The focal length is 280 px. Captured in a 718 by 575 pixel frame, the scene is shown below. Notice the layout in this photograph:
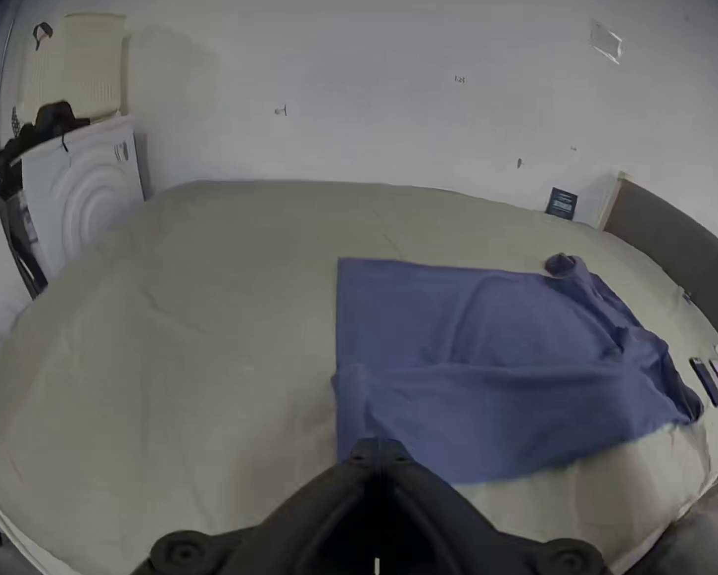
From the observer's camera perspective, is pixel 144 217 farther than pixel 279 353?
Yes

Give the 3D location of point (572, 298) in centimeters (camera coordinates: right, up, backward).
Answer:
(42.3, -1.0, -45.2)

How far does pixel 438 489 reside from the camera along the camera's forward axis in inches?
2.59

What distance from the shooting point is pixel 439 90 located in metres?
0.884

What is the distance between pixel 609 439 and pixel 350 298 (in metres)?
0.410

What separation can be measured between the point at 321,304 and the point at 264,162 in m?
0.899

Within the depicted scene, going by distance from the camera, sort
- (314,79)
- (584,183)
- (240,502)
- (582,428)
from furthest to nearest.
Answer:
(584,183), (314,79), (582,428), (240,502)

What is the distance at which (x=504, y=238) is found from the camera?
0.687m

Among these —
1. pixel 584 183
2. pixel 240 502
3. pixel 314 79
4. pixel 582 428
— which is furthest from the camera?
pixel 584 183

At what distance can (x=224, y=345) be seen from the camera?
0.317 meters

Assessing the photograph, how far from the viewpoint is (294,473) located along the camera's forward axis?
20.3cm

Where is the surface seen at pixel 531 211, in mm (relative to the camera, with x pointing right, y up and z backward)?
(734, 354, -1048)

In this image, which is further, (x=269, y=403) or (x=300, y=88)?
(x=300, y=88)

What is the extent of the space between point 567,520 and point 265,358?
1.238 ft

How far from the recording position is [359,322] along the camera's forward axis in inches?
14.32

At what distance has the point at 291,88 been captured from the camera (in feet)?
2.884

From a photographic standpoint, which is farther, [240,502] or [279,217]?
[279,217]

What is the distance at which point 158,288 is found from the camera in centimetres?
40.3

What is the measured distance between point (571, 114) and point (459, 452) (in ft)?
4.665

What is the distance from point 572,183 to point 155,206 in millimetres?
1727

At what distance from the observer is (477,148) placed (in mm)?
1008

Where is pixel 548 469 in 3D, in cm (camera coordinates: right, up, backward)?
(19.7, -18.5, -20.5)

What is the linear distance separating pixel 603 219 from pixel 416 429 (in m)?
1.552
